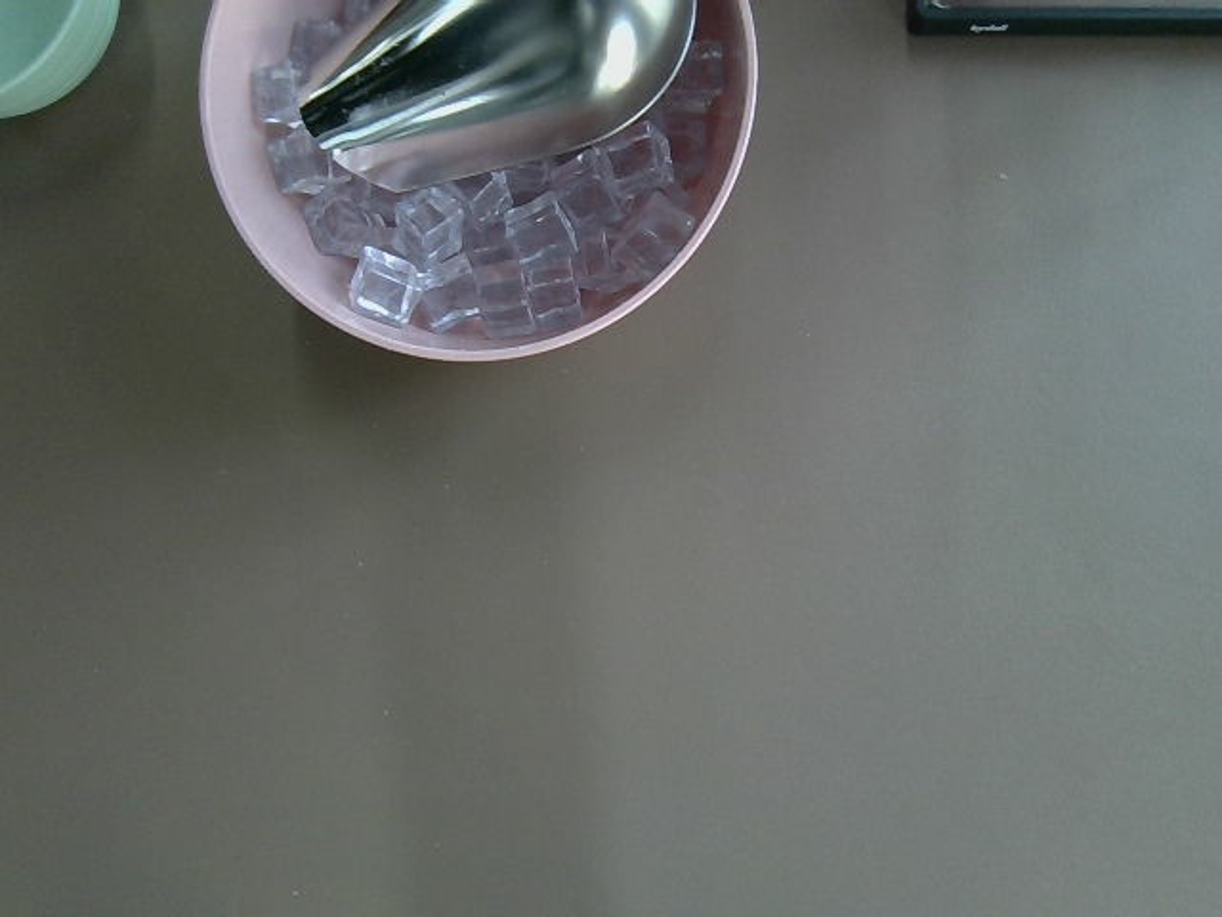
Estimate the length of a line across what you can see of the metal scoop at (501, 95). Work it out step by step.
Physical size ≈ 13.8 cm
Edge pixels: (304, 95), (657, 95)
Size in pixels = 657 − 304 = 353 px
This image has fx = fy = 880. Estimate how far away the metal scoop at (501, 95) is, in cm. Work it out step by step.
Depth = focal length × physical size / size in pixels = 880 × 13.8 / 353 = 34.4 cm
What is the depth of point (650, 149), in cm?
34.5
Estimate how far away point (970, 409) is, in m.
0.402
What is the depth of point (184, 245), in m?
0.424
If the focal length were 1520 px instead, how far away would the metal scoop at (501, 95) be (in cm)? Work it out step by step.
Depth = focal length × physical size / size in pixels = 1520 × 13.8 / 353 = 59.4 cm
